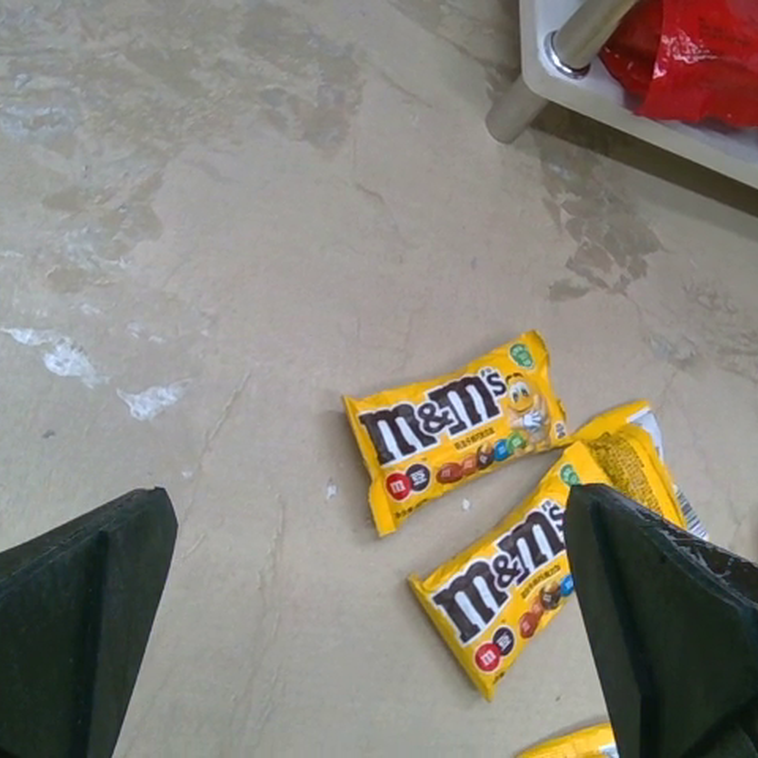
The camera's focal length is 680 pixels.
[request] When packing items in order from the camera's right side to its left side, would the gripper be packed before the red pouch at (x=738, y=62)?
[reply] no
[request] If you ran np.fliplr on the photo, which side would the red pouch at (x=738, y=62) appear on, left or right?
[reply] left
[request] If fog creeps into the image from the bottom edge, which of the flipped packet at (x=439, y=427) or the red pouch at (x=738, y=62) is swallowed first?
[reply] the flipped packet
